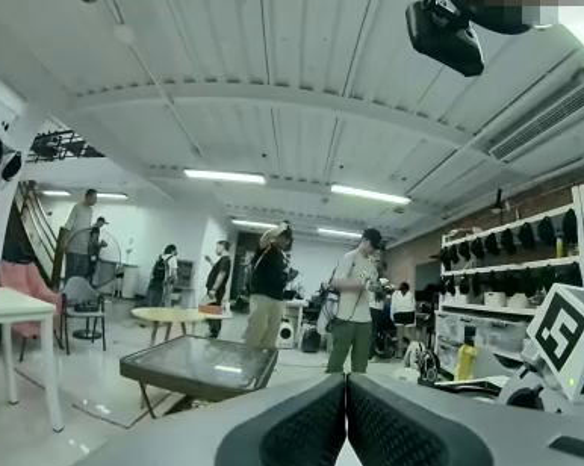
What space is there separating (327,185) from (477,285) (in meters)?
3.027

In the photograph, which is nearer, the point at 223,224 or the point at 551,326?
the point at 551,326

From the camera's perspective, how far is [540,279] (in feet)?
4.015

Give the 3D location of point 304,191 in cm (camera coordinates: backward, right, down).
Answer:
(-428.0, 22.6, -77.4)

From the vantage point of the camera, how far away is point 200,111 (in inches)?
107.65

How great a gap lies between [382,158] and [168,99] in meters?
2.740

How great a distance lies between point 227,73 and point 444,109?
86.79 inches

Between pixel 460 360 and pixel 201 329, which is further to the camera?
pixel 201 329

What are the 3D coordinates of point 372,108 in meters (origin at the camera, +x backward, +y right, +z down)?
(-2.134, 0.769, -1.299)

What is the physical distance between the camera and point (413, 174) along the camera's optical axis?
3.267m

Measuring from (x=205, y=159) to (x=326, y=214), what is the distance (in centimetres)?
292.6

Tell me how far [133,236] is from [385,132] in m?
5.544

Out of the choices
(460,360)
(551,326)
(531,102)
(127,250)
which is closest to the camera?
(551,326)

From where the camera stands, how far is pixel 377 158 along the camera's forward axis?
122.38 inches

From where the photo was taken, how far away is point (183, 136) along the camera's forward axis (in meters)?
3.315

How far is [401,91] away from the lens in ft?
6.283

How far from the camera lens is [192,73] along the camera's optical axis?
7.095 feet

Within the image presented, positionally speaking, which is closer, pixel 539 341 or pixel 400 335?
pixel 539 341

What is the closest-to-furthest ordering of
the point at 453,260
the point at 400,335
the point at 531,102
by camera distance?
1. the point at 531,102
2. the point at 453,260
3. the point at 400,335

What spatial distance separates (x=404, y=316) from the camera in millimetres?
3342

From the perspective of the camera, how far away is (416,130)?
2.081 meters

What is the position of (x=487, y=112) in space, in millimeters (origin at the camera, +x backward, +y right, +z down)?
(-1708, 1898, -1321)

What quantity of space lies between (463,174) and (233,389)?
12.536 ft
